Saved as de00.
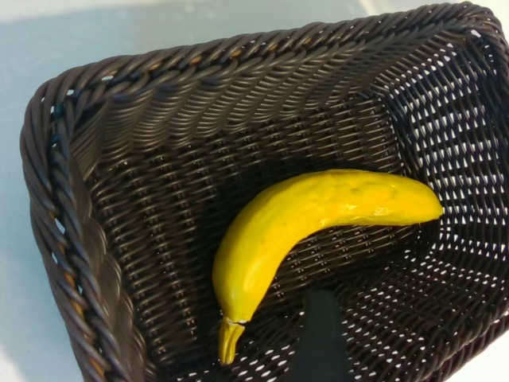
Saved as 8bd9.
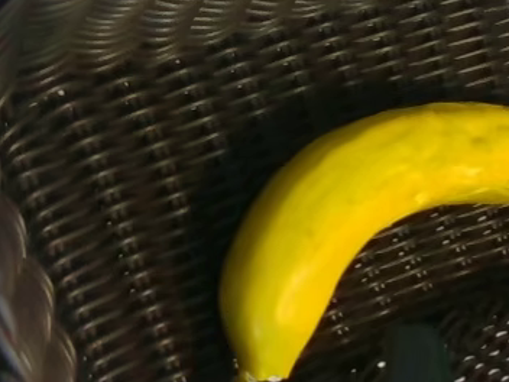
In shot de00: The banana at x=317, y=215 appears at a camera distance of 10.9 inches.
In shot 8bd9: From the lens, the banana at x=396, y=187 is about 10.7 inches away.
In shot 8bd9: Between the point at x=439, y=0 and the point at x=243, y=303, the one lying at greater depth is the point at x=439, y=0.
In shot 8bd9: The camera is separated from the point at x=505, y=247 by 13.4 inches.
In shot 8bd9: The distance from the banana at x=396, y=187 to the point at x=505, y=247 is 3.8 inches.
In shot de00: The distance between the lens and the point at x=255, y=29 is 12.5 inches.
